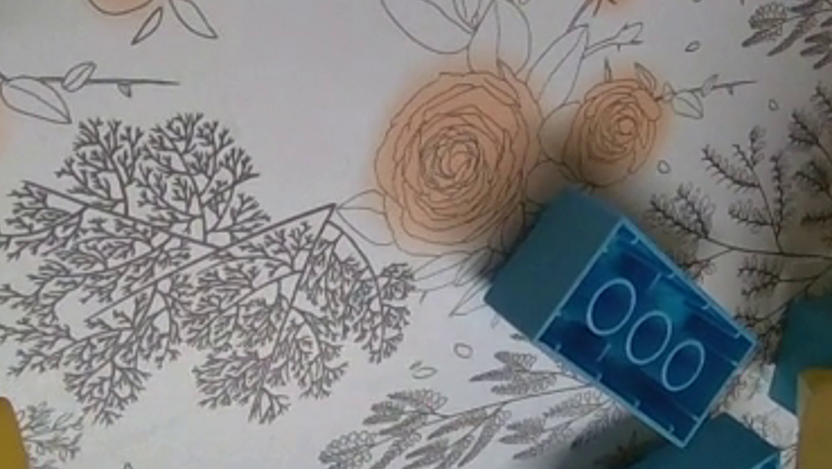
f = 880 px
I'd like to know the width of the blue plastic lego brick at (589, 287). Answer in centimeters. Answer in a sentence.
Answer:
To fit around the blue plastic lego brick at (589, 287), the fingers should spread 3.0 cm.
